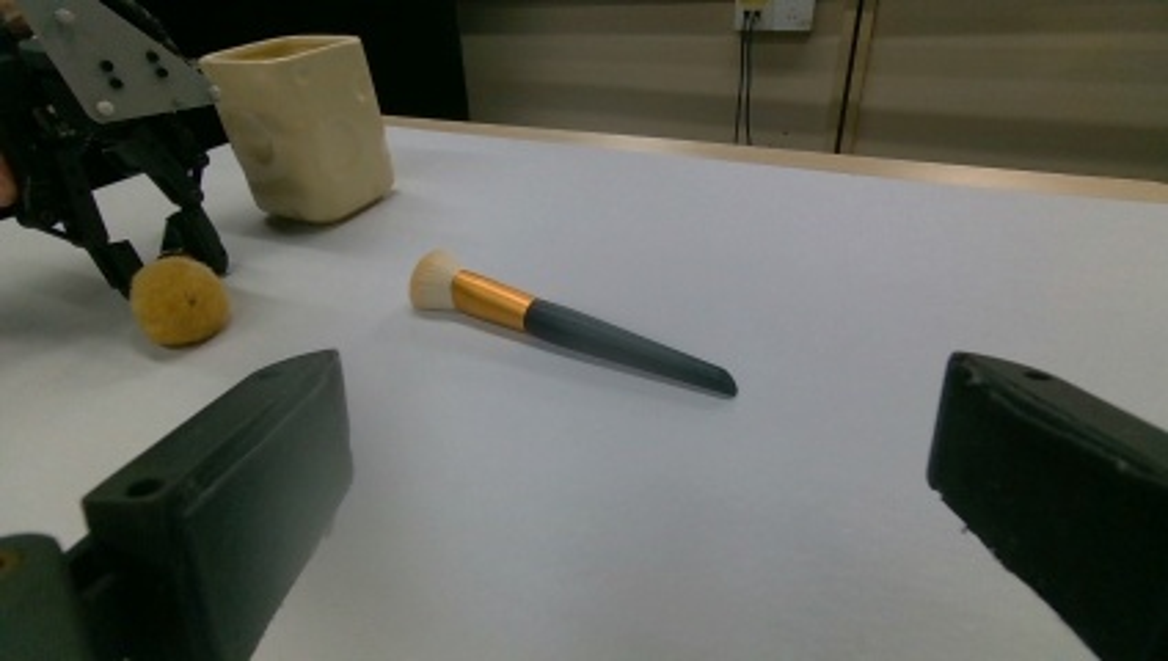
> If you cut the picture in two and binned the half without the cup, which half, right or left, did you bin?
Right.
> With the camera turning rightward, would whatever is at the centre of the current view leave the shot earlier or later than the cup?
Later.
